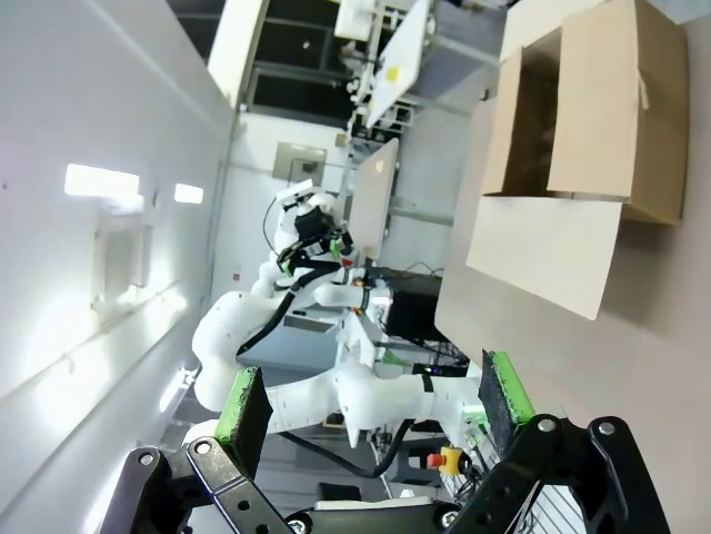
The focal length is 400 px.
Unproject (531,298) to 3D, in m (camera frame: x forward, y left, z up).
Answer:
(0.657, -0.303, -0.039)

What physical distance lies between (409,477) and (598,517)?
2610mm

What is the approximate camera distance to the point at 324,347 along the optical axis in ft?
19.11

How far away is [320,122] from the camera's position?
17.610 ft

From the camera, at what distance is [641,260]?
41.5 cm

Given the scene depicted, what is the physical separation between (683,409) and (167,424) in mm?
4707

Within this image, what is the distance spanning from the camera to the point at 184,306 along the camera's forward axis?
4.65 meters

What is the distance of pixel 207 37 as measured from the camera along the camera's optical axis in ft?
14.38

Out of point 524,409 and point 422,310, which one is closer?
point 524,409

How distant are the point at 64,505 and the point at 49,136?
2.39 meters

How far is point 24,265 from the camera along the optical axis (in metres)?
1.62

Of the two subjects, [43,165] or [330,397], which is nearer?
[330,397]

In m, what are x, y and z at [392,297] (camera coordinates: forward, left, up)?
(2.001, -0.180, -0.108)

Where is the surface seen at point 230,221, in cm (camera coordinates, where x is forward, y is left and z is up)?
(557.0, 178.9, 76.5)

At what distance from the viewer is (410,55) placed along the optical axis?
1.87 m

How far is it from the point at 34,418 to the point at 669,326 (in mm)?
2711

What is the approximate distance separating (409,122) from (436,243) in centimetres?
207.1

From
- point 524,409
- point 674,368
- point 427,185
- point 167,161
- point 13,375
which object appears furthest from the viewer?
point 427,185

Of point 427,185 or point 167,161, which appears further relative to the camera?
point 427,185

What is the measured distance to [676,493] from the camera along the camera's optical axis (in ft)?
0.94

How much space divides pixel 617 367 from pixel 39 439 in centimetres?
271.9

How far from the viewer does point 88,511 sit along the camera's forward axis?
2258 millimetres

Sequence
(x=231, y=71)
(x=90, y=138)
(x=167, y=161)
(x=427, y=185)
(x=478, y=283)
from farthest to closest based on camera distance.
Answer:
1. (x=231, y=71)
2. (x=427, y=185)
3. (x=167, y=161)
4. (x=90, y=138)
5. (x=478, y=283)
